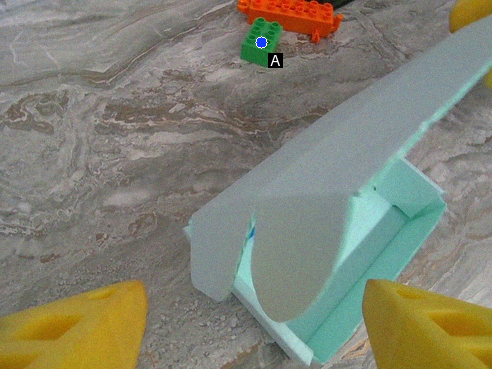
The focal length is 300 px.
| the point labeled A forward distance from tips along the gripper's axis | 0.265 m |
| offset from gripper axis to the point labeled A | right 0.008 m, then up 0.071 m |
